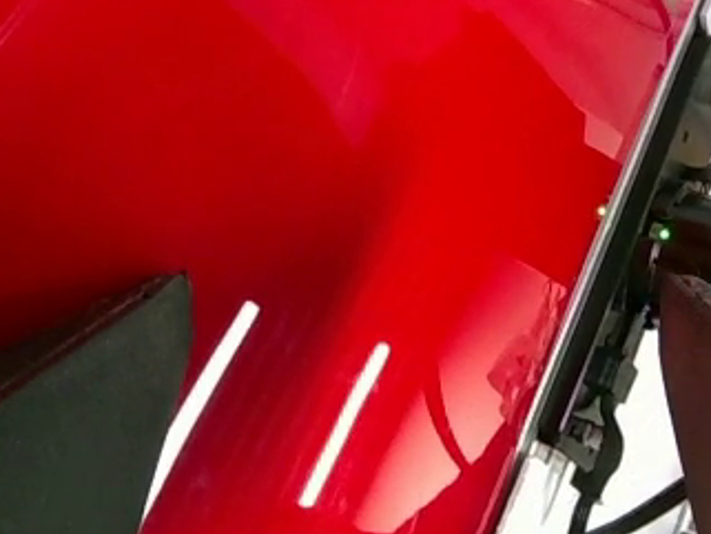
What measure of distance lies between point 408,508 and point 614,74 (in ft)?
0.540

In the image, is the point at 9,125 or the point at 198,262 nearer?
the point at 9,125

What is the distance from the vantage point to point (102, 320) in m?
0.125

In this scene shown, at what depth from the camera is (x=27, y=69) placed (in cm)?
12.2

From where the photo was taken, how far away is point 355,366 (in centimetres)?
21.4

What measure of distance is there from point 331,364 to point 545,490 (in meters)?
0.198

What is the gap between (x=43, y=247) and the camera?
13.3cm

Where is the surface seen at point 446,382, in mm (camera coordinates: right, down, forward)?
(27, 34, 260)

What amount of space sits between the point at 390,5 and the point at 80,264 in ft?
0.277

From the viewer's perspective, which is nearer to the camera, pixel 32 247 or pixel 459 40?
pixel 32 247

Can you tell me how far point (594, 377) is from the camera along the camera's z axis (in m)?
0.357

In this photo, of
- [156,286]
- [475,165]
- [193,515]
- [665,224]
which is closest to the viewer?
[156,286]

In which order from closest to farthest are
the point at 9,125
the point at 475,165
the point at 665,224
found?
the point at 9,125 → the point at 475,165 → the point at 665,224

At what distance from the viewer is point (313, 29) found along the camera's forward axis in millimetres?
164

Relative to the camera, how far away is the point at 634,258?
0.358 meters

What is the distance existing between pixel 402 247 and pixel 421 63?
0.150 feet

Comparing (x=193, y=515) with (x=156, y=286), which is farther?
(x=193, y=515)

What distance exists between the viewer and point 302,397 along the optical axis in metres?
0.200

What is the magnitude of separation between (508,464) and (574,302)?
67 millimetres

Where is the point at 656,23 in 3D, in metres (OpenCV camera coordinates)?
(0.117, -0.095, 0.322)

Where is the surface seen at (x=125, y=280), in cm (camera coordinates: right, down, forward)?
(-3.7, 0.2, 14.8)

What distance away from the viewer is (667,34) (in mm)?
337
